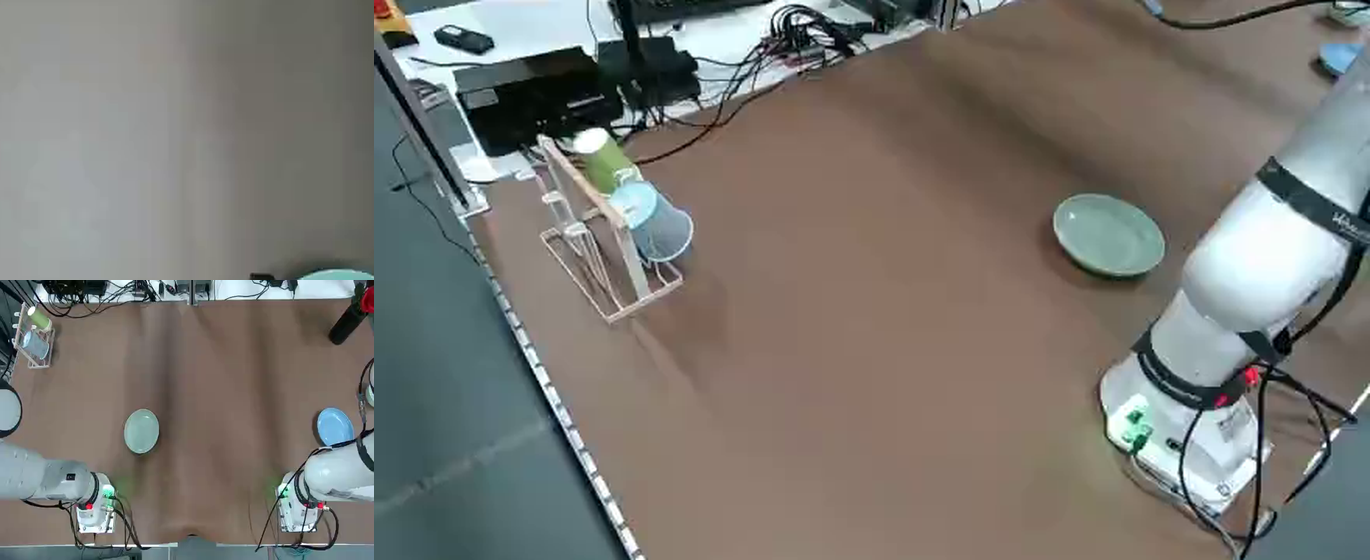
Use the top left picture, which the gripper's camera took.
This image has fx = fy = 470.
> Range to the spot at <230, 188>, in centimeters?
60.7 cm.
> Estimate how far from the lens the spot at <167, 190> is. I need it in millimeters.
603 mm.
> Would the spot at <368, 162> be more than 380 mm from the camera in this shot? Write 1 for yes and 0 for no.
1
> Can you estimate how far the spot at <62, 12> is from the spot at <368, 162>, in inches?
16.6 in.
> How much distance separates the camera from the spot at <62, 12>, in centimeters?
55.8 cm.
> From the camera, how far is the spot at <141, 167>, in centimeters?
59.6 cm.
